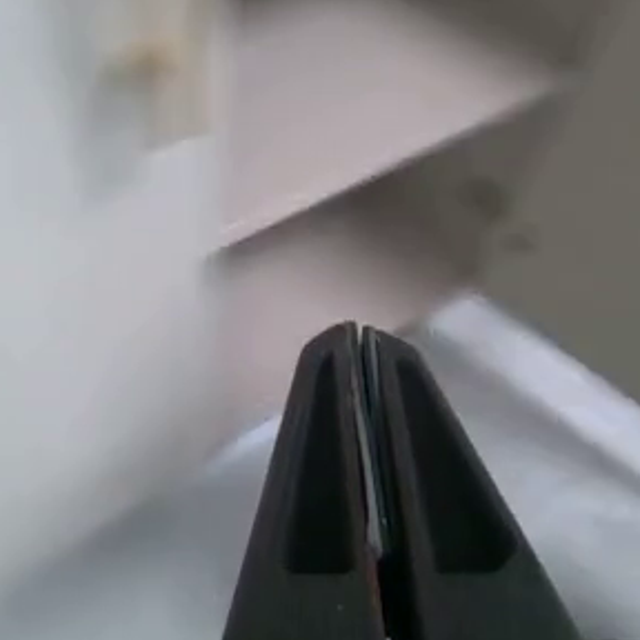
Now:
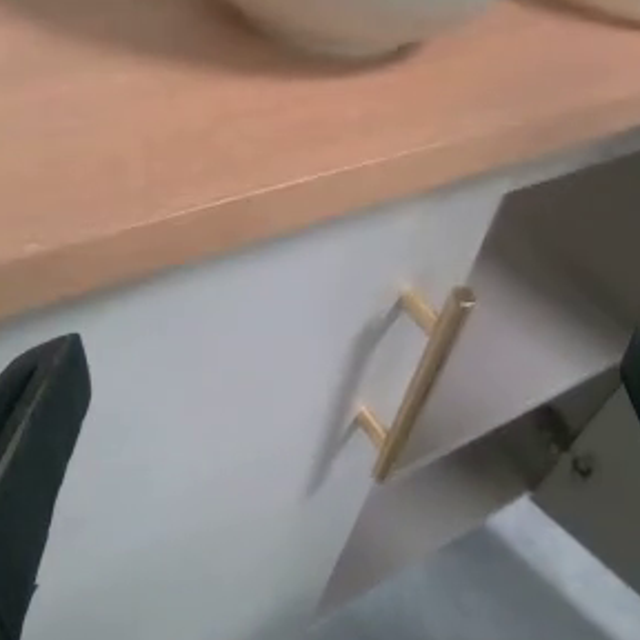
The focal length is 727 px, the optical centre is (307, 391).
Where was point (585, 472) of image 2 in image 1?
[522, 248]
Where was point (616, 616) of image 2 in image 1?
[574, 408]
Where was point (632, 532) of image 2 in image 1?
[576, 301]
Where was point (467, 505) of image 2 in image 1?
[397, 295]
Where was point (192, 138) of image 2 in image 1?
out of view
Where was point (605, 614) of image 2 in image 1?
[562, 407]
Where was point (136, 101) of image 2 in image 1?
out of view
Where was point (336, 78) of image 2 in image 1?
out of view
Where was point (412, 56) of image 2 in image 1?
out of view
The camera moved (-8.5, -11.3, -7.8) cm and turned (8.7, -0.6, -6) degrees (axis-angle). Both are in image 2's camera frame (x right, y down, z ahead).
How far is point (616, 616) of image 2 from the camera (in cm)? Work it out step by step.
In image 1: (574, 408)
Lens distortion: small
With the camera's turn undone = (574, 408) rotated by (-8.7, 0.6, 6) degrees = (578, 549)
Disparity in y = 549 - 616 = -67 px
Pixels from centre = 549 - 391 = 158 px
Depth = (focal length · move down - pixels from centre · move ahead) / disparity = (727 · (-11.3) - 158 · (-7.8)) / (-67) = (-8215.1 - (-1232.4)) / (-67) = -6982.7 / (-67) = 104.2 cm
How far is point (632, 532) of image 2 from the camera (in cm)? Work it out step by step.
In image 1: (576, 301)
Lens distortion: small
With the camera's turn undone = (576, 301) rotated by (-8.7, 0.6, 6) degrees = (586, 440)
Disparity in y = 440 - 532 = -92 px
Pixels from centre = 440 - 391 = 49 px
Depth = (focal length · move down - pixels from centre · move ahead) / disparity = (727 · (-11.3) - 49 · (-7.8)) / (-92) = (-8215.1 - (-382.2)) / (-92) = -7832.9 / (-92) = 85.1 cm
